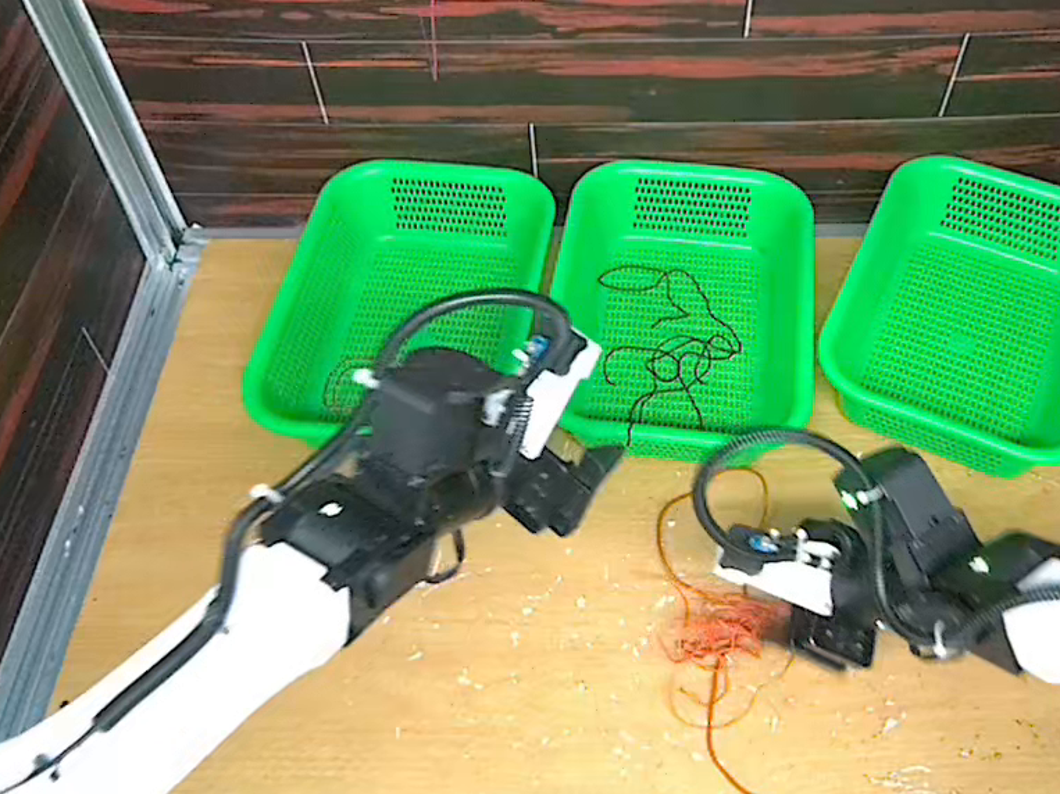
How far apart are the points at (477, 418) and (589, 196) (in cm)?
57.4
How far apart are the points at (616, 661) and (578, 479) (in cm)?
27.1
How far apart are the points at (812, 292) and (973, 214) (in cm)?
27.4
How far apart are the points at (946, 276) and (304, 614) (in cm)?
86.6
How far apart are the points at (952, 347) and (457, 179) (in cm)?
57.9
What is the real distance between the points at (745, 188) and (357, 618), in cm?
73.5
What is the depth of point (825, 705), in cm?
87.7
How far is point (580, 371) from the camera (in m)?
0.694
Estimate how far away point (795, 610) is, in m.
0.782
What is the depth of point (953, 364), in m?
1.093
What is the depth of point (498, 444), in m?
0.689
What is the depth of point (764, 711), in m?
0.869
